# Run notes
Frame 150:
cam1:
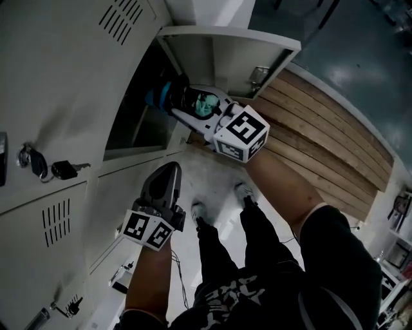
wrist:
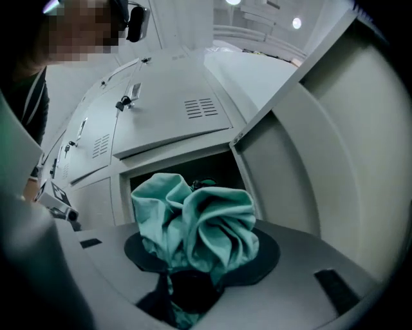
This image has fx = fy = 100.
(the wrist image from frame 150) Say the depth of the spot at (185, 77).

0.25 meters

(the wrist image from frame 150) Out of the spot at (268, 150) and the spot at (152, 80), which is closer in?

The spot at (268, 150)

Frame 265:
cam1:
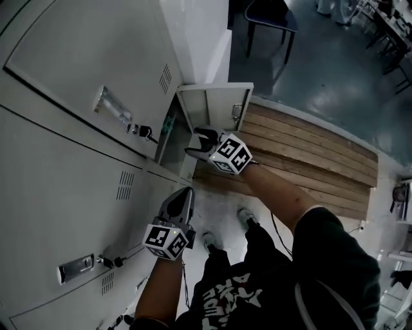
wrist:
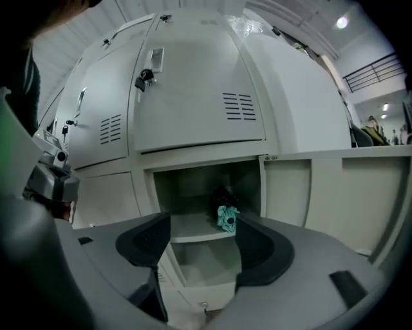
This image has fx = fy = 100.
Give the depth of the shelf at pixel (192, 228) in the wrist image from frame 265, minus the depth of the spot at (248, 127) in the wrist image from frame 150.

0.13 meters

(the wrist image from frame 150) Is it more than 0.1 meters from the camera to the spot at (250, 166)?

Yes

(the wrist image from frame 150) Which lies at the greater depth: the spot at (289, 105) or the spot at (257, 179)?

The spot at (257, 179)

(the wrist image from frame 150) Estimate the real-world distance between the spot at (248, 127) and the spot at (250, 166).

0.06 meters

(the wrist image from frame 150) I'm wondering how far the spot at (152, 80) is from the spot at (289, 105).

0.39 meters

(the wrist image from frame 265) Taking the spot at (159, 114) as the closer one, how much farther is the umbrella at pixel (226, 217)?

0.09 meters

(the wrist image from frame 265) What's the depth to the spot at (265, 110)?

0.18 meters

